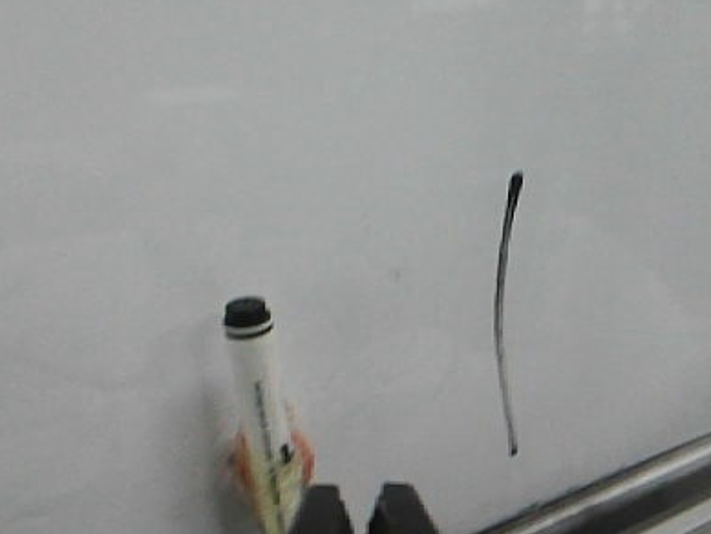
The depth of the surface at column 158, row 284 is 27.2 cm.
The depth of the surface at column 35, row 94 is 24.3 cm.
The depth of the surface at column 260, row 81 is 27.6 cm.
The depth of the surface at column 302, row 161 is 28.9 cm.
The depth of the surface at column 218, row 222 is 27.8 cm.
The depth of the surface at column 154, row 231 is 26.8 cm.
